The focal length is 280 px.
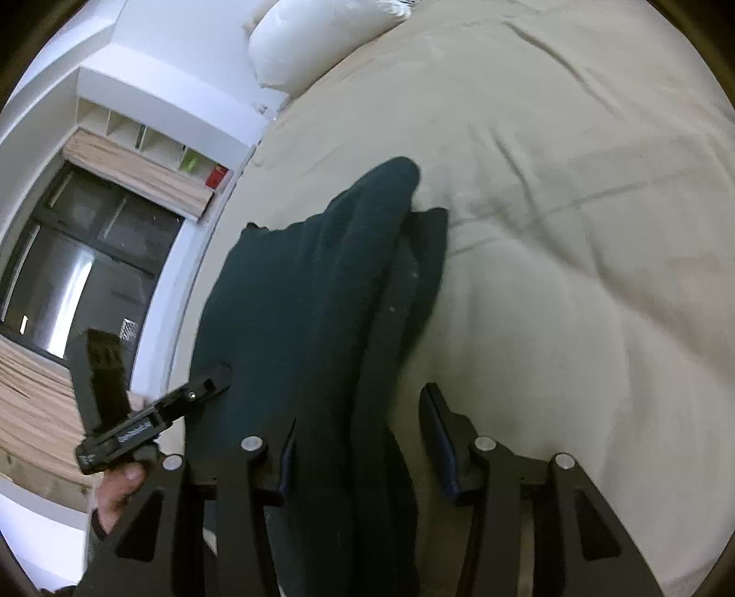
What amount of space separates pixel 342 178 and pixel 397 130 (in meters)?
0.078

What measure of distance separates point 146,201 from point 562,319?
2.727 metres

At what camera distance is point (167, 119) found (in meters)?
1.185

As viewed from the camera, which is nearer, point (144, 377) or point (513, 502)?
point (513, 502)

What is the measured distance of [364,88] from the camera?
37.5 centimetres

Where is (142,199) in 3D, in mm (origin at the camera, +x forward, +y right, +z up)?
(1665, -1923, 1007)

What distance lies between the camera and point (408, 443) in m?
0.119

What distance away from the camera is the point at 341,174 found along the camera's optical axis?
10.94 inches

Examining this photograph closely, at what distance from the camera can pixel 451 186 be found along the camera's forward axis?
15.8cm

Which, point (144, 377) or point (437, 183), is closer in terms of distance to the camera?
point (437, 183)

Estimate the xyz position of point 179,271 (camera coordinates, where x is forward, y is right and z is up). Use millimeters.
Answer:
(1909, -1537, 375)

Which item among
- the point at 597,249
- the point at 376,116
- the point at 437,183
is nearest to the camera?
the point at 597,249

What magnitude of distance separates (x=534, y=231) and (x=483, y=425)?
0.294 feet

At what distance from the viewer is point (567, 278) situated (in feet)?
0.307

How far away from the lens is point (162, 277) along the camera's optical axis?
181.4cm

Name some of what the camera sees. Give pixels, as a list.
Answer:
- pillow [317,41]

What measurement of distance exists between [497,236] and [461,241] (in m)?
0.020

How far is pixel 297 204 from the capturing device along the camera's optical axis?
1.103 feet
